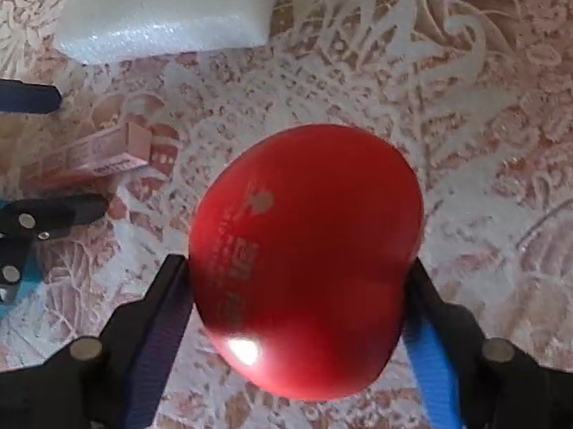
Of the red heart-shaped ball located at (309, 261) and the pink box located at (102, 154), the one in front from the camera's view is the red heart-shaped ball.
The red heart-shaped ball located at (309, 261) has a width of 5.4 cm.
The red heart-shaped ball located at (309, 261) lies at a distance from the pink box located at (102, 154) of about 13.3 cm.
